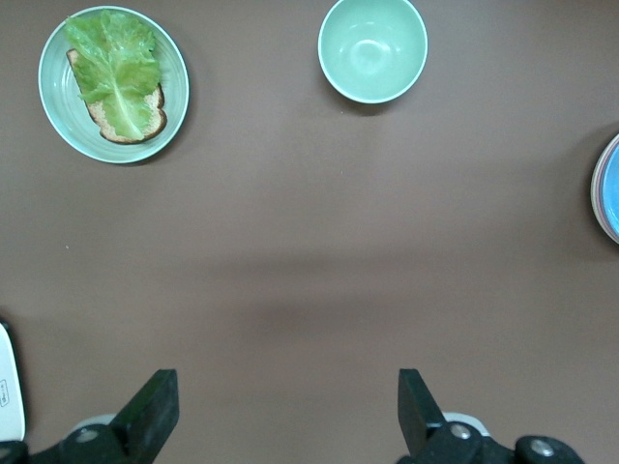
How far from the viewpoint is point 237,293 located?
0.559m

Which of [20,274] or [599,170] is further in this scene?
[20,274]

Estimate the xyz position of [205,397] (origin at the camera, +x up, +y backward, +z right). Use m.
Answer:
(-0.254, -0.585, -0.168)

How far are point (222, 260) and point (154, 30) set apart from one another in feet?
1.068

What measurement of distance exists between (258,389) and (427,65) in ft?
1.756

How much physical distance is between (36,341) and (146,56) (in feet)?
1.504

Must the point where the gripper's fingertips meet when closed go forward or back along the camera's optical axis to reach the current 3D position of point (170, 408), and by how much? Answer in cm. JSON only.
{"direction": "back", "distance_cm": 2.1}

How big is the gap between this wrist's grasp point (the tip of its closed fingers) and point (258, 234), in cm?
39.3

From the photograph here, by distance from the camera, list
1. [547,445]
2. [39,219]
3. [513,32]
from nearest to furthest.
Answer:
[547,445] < [513,32] < [39,219]

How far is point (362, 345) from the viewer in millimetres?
570

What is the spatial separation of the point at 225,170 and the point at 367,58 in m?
0.246

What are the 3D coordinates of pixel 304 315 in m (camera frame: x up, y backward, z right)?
(-0.119, -0.563, -0.013)

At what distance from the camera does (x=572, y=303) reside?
558 mm

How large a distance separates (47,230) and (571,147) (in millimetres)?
766

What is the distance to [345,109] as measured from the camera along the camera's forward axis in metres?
0.520

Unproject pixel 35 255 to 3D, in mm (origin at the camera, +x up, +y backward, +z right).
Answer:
(-29, -554, -413)

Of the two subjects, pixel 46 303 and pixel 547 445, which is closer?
pixel 547 445

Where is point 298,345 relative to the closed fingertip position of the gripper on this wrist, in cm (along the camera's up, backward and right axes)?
(-10.4, -40.6, -1.1)

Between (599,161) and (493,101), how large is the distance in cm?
16.4

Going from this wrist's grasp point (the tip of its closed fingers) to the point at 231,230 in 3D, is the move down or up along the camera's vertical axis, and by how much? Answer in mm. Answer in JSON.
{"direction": "up", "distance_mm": 71}

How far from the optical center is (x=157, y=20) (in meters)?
0.505

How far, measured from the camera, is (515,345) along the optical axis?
1.865ft

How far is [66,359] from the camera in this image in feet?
1.895

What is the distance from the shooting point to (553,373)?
1.884 ft

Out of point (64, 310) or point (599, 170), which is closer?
point (599, 170)

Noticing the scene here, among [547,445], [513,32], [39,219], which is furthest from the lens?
[39,219]

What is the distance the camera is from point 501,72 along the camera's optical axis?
0.512 m
